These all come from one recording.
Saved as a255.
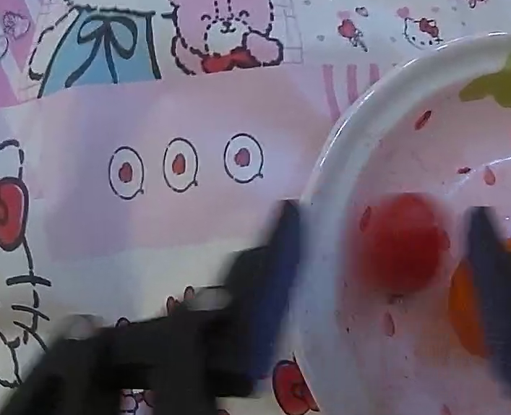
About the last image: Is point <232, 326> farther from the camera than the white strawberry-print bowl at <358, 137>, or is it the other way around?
white strawberry-print bowl at <358, 137>
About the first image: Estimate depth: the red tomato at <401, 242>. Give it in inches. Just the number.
5.7
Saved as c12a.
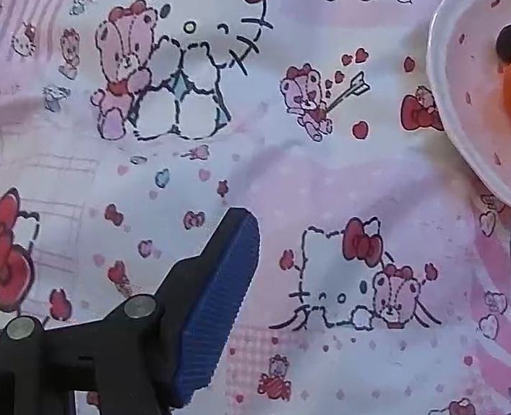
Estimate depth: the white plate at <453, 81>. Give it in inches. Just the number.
9.1
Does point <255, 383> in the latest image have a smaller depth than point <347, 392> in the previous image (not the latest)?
nope
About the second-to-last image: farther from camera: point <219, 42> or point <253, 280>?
point <219, 42>
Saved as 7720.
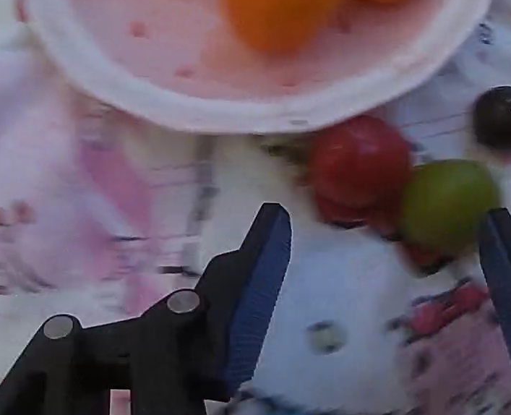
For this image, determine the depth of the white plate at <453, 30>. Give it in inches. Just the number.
5.1
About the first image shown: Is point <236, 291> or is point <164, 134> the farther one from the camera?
point <164, 134>
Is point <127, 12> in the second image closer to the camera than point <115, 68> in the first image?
nope
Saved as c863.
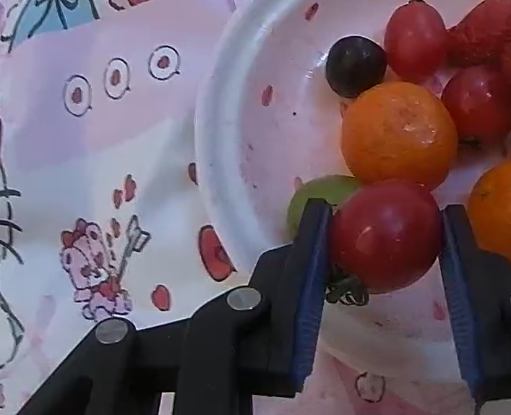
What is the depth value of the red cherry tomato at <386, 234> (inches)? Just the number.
4.1
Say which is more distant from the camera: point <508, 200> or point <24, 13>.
point <24, 13>
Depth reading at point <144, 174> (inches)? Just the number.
7.0
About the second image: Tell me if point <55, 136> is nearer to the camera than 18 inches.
yep
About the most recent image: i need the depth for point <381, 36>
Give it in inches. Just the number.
7.3
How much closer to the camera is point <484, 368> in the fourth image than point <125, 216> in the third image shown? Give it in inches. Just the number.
3.3
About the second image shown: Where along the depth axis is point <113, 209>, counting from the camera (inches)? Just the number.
7.5
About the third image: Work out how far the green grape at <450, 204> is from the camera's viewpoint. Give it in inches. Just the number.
4.7
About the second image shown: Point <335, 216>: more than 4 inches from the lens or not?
yep
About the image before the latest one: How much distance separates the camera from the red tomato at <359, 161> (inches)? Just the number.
5.0
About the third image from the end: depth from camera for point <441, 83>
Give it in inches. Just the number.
8.5
